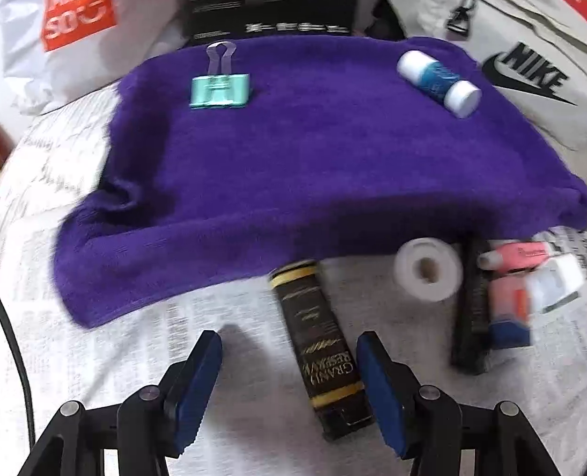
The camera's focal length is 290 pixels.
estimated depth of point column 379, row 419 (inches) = 3
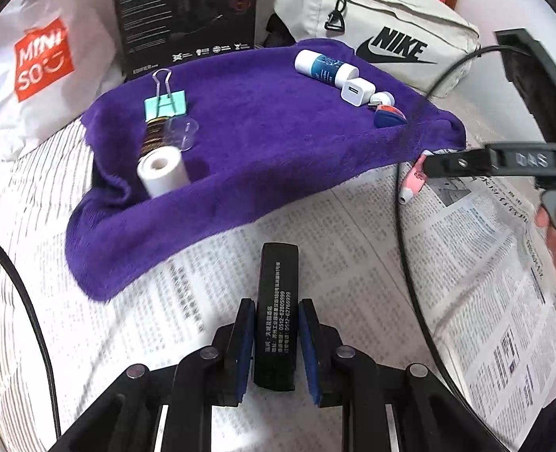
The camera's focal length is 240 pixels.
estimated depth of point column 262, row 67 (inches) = 10
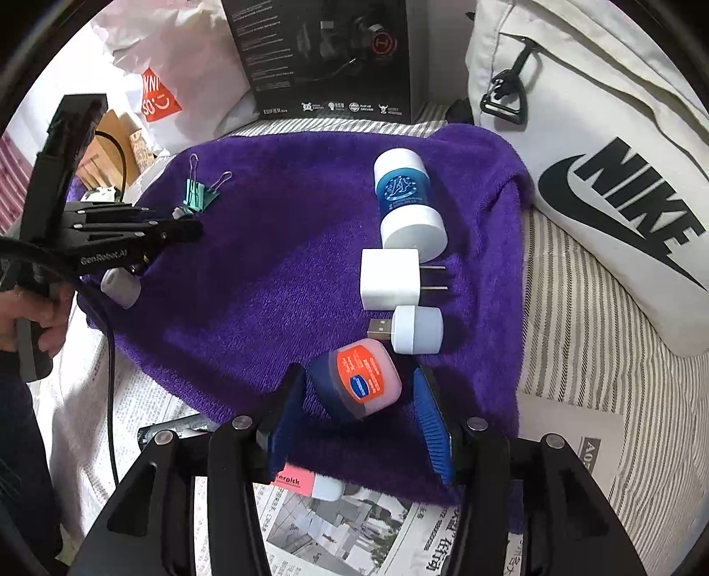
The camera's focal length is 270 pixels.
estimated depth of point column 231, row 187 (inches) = 9
